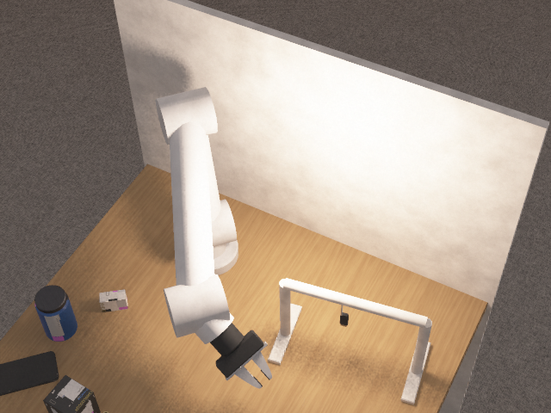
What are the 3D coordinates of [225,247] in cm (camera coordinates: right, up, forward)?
(-12.2, -9.9, 220.8)

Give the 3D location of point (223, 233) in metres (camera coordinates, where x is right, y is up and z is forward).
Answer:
(-0.122, -0.063, 2.126)

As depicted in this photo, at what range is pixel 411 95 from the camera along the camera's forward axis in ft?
5.896

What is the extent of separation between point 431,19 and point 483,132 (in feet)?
7.548

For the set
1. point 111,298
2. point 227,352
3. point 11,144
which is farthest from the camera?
point 11,144

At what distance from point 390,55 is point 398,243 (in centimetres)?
181.5

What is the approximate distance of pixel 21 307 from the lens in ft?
9.975

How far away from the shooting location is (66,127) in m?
3.571

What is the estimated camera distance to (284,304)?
78.11 inches

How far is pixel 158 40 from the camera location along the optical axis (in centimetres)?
205.9

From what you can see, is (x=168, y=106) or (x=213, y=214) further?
(x=213, y=214)

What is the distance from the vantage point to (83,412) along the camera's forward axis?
1.821 meters

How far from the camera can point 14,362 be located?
2058 millimetres

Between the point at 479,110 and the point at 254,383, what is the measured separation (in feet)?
2.348

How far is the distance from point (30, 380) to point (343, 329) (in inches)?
28.26

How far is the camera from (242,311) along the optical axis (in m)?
2.147

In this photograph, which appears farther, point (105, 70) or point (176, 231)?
point (105, 70)

